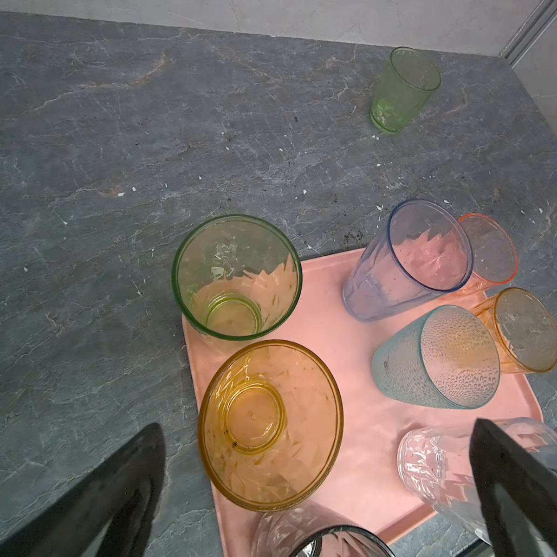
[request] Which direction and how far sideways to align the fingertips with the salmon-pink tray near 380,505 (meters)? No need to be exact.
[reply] From here, 0.06 m right.
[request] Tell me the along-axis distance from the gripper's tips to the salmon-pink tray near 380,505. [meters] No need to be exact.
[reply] 0.11 m from the fingertips.
